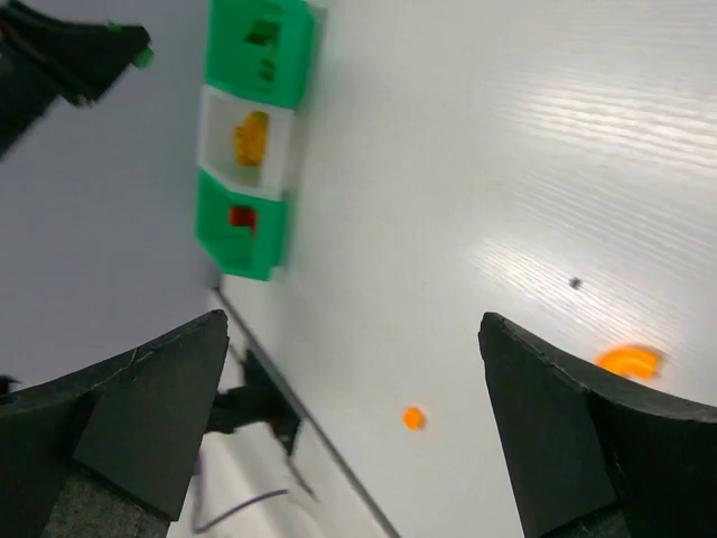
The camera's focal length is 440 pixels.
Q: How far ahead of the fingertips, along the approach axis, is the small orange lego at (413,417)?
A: 3.3 inches
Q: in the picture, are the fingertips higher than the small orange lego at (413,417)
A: yes
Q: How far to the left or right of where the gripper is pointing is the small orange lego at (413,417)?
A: 2.0 inches right
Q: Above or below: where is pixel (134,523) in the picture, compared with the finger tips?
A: below
